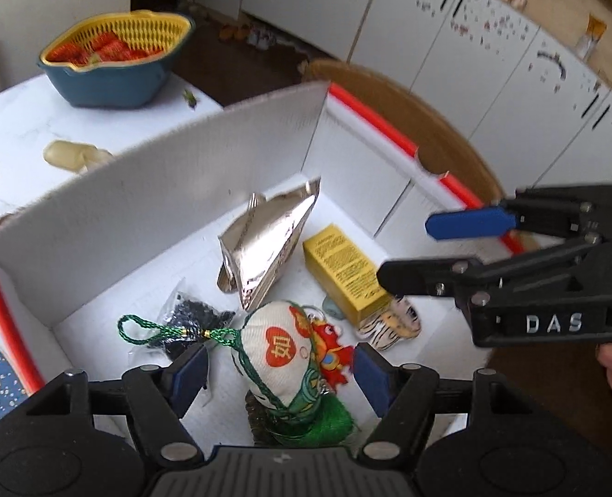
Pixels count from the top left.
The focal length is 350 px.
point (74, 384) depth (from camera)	3.0 in
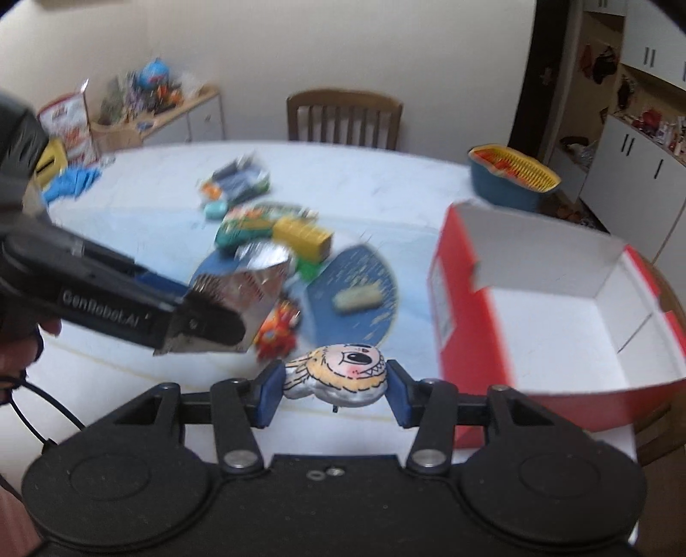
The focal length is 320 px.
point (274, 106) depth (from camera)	46.8 in
